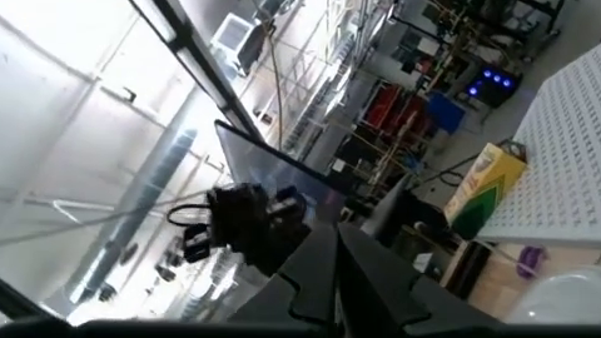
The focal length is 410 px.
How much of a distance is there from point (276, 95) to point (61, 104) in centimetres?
310.7

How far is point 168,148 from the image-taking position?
3.99m

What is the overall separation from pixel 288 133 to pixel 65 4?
3631 millimetres

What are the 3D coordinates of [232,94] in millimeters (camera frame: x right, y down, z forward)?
(-554, -603, 3307)

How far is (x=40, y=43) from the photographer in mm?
2517

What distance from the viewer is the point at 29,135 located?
2788 mm

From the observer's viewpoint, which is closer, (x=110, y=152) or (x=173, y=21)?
(x=173, y=21)

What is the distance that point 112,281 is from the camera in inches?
165.03

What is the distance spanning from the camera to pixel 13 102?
8.356 feet

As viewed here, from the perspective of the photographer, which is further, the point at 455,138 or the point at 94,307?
the point at 455,138

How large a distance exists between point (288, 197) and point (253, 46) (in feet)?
11.93

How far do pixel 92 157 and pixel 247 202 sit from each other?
11.040 ft

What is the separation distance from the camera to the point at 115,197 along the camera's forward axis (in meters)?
4.01

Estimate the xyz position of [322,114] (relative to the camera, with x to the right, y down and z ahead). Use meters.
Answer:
(0.313, -0.786, 5.917)

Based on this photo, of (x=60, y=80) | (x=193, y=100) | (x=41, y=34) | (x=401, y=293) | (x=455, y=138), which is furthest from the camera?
(x=455, y=138)

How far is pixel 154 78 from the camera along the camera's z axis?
3.65 metres

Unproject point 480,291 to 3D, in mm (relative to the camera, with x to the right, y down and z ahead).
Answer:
(305, 208, 694)

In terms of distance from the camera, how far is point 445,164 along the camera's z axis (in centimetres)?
545.0

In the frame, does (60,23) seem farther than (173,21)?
Yes

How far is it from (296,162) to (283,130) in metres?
4.79

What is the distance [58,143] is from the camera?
3.05m

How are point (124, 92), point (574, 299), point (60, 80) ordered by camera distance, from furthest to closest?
point (124, 92) > point (60, 80) > point (574, 299)

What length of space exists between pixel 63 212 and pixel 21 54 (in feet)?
5.00
